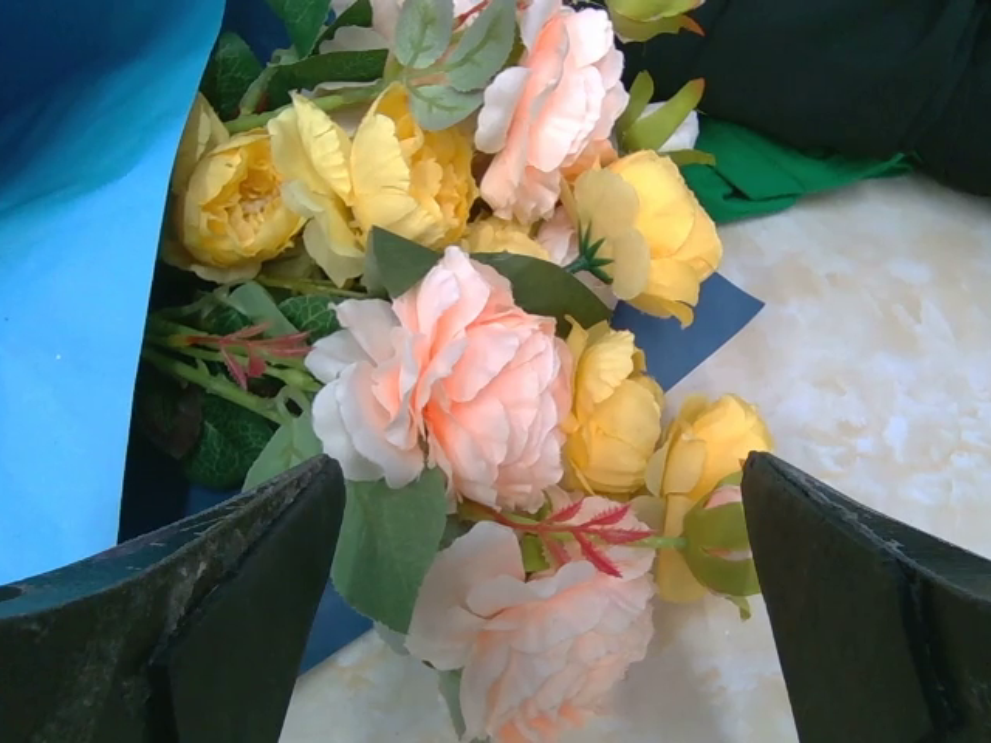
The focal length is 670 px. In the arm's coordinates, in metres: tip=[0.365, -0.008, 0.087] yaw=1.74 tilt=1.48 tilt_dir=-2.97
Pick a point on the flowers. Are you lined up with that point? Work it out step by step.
Flowers: at (445, 372)
Where the gripper would land if it went straight down: (544, 514)
Error right in the image ~ -0.022 m
Error up in the image ~ 0.020 m
Image right, in the arm's axes = (cos(yaw), sin(yaw)) = (cos(1.74), sin(1.74)) = (-0.168, 0.986)
Image up, in the arm's axes = (-sin(yaw), cos(yaw)) = (-0.986, -0.168)
Move = error right * image right + error up * image up = -0.022 * (-0.168, 0.986) + 0.020 * (-0.986, -0.168) = (-0.016, -0.025) m
Goal = tip + move = (0.365, -0.008) + (-0.016, -0.025) = (0.349, -0.033) m
Length of the move = sqrt((-0.016)**2 + (-0.025)**2) = 0.030 m
Lined up (within 0.02 m)? 0.030 >= 0.02, so no
